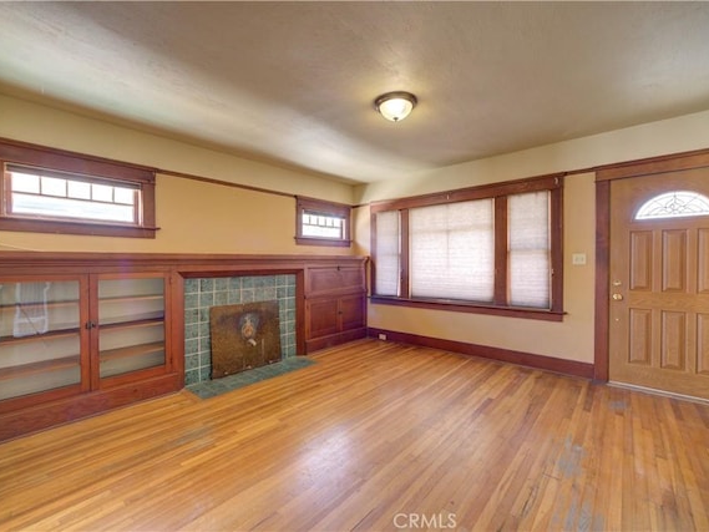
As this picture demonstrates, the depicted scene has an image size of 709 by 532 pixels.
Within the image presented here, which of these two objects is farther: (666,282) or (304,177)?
(304,177)

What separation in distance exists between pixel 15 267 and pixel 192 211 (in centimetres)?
161

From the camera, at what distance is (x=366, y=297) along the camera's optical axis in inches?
225

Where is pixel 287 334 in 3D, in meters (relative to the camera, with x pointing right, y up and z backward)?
(-0.94, -0.96, -4.59)

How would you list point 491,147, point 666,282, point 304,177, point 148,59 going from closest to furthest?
point 148,59 → point 666,282 → point 491,147 → point 304,177

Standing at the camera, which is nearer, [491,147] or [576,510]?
[576,510]

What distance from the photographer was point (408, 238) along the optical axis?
17.1ft

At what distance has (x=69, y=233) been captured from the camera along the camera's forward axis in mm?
2956

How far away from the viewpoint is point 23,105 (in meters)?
2.74

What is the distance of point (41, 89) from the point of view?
8.42ft

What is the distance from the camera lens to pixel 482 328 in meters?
4.44

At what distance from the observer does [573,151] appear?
375 cm

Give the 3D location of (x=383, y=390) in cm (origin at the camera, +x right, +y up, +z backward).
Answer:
(30, -129, -339)

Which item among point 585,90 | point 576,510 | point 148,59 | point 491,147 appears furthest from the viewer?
point 491,147

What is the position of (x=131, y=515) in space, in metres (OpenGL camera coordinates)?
(-1.20, -1.34, -1.75)

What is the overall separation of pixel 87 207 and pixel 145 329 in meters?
1.29

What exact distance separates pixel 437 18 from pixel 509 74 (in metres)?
0.88

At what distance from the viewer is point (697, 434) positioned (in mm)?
2528

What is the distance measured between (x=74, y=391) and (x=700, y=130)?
241 inches

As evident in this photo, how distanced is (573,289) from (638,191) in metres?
1.18

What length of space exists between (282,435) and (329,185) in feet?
13.1

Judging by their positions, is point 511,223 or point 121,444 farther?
point 511,223

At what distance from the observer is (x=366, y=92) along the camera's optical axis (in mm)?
2668
